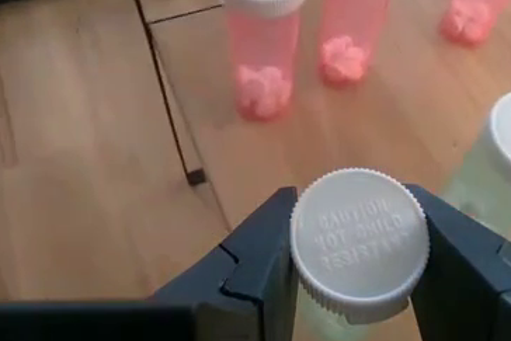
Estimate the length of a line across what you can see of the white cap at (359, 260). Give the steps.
True size ≈ 2.9 cm
Edge pixels: (359, 169), (359, 323)
Size in the image = 323 - 169 = 154 px
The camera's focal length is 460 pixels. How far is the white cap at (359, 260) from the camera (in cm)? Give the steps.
Distance = focal length * true size / size in the image = 460 * 2.9 / 154 = 8.7 cm
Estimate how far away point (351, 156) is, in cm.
16.9
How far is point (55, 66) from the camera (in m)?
0.361
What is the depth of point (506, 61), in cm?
20.3
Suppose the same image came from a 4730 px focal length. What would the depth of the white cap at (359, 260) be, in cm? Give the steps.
Distance = focal length * true size / size in the image = 4730 * 2.9 / 154 = 89.1 cm
